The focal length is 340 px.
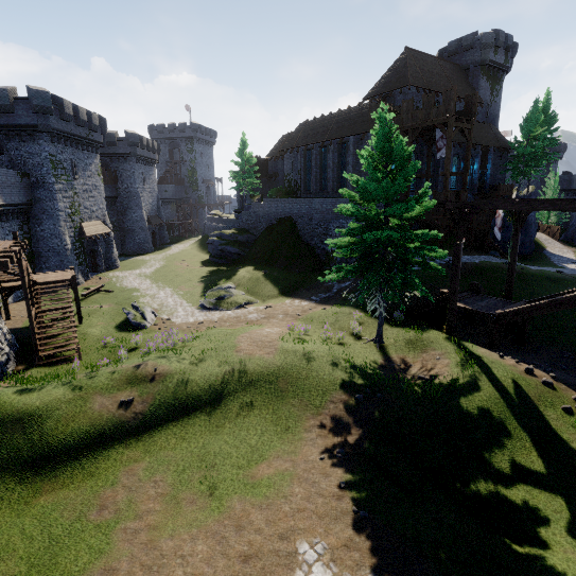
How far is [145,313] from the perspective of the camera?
22.7 m

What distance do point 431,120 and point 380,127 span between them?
17.4 meters

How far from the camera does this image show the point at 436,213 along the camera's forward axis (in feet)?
95.5

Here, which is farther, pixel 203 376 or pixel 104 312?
pixel 104 312

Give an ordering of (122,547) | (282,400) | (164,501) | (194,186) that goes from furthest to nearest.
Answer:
1. (194,186)
2. (282,400)
3. (164,501)
4. (122,547)

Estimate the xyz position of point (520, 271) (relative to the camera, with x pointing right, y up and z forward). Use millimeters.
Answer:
(20135, 1540, 29351)

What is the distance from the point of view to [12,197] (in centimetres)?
2599

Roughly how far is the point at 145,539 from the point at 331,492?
4.78 m

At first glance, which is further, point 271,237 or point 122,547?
point 271,237

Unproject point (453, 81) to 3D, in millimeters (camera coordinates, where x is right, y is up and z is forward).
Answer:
(21280, 26666, 42171)

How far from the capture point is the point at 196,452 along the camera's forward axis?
453 inches

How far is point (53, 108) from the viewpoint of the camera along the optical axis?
28960 millimetres

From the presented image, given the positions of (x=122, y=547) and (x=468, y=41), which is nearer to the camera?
(x=122, y=547)

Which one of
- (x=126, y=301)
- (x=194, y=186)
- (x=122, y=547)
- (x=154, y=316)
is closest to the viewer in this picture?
(x=122, y=547)

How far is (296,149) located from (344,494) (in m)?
38.9

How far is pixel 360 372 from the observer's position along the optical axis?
1445cm

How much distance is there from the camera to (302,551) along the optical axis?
8104mm

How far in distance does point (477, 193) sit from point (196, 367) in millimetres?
41922

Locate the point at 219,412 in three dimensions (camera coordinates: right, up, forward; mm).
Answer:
(-2615, -4668, 13167)

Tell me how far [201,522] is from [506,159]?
5422 cm

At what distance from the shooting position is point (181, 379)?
45.8 feet

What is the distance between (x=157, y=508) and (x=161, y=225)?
181 ft

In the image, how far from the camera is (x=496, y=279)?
2634 cm
